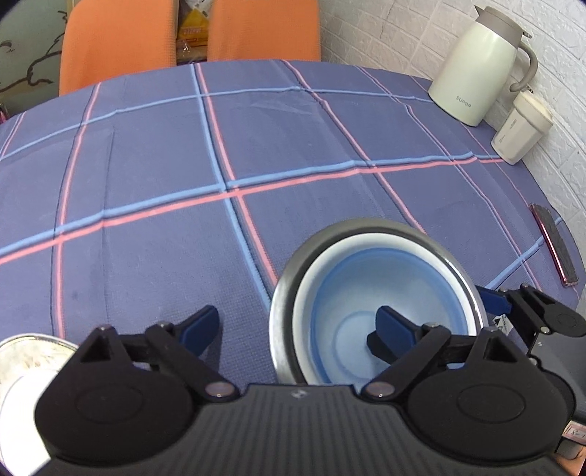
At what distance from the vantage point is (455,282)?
0.154 metres

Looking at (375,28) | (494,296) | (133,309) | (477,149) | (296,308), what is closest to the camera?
(296,308)

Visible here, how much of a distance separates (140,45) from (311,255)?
767 millimetres

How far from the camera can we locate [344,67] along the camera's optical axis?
0.420 metres

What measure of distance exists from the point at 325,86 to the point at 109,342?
40.2 centimetres

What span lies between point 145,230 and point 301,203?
0.126 metres

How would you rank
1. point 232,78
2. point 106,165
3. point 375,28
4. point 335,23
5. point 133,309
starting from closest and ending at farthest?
point 133,309, point 106,165, point 232,78, point 375,28, point 335,23

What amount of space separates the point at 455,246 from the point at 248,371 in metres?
0.217

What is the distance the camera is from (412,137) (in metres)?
0.329

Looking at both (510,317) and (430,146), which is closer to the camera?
(510,317)

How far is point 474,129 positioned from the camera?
0.435 m

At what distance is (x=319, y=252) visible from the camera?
14.6cm

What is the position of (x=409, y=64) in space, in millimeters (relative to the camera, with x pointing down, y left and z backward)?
(-506, -304, -607)

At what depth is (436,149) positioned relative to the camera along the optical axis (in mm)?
332

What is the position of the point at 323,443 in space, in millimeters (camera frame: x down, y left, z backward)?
(39, -4, -43)

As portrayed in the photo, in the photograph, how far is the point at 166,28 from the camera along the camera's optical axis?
480mm

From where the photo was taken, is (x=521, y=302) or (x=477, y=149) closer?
(x=521, y=302)

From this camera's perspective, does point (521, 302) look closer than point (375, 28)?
Yes

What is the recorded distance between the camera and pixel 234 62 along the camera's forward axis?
1.137ft

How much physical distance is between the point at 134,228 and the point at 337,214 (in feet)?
0.530

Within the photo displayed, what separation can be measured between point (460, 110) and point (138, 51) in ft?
2.583

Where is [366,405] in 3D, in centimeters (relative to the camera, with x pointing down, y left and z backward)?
(3.8, -1.5, -5.5)

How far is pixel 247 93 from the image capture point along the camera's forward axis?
299 mm
